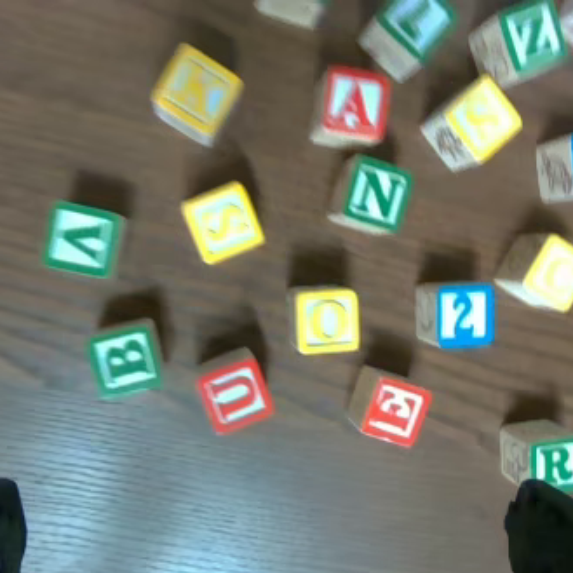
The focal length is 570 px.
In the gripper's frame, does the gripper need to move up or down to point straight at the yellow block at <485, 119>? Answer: up
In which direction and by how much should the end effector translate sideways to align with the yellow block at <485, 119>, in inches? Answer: right by 4.2 in
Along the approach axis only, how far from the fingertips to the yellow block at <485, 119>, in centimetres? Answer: approximately 21.4 cm
